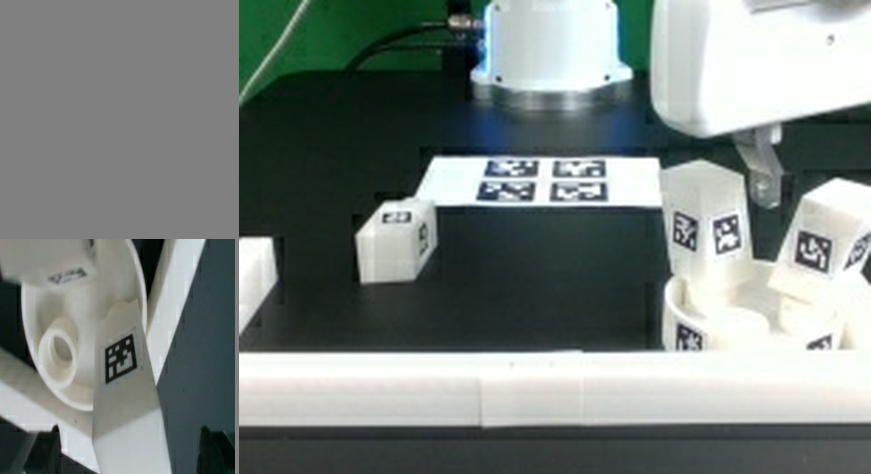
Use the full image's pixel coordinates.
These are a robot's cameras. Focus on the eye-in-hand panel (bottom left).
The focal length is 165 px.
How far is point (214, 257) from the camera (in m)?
0.160
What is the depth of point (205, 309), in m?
0.170
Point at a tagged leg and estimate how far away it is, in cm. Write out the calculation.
Location: (126, 396)
Edge pixels: (94, 396), (154, 385)
Apparent span = √((154 − 94)² + (396 − 385)²) = 61 px
Actual span ≈ 3.6 cm
Depth = focal length × actual span ÷ apparent span = 165 × 3.6 ÷ 61 = 9.7 cm
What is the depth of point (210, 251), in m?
0.159
